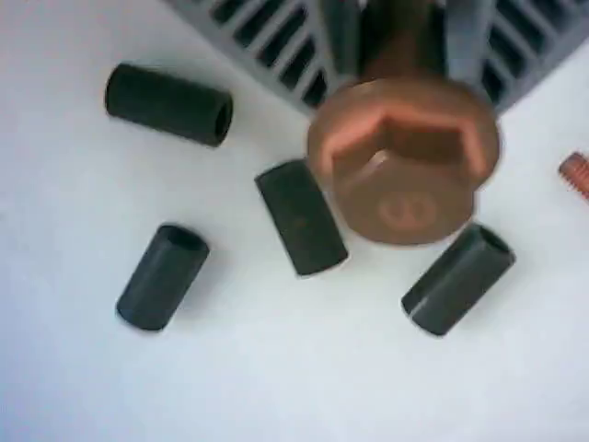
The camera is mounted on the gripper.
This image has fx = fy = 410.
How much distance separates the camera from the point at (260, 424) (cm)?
24.2 cm

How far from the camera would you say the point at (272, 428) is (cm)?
24.2 cm

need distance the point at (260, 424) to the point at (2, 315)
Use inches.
6.5 in

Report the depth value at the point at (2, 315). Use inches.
9.7 in

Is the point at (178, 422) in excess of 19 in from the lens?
no

